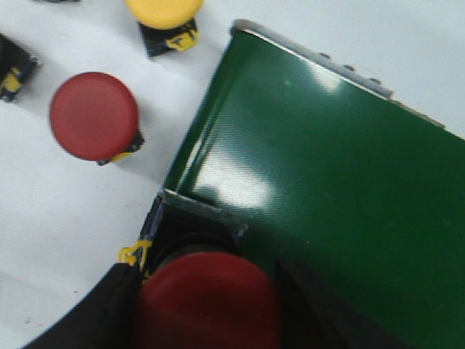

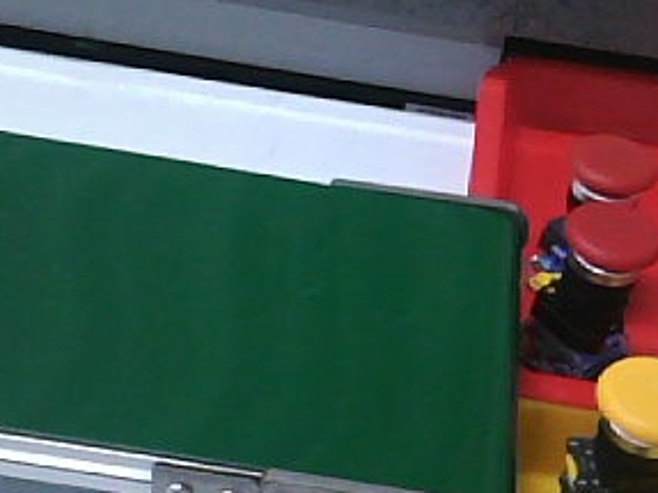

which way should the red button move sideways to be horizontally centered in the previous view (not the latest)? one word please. Right
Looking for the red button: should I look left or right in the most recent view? Right
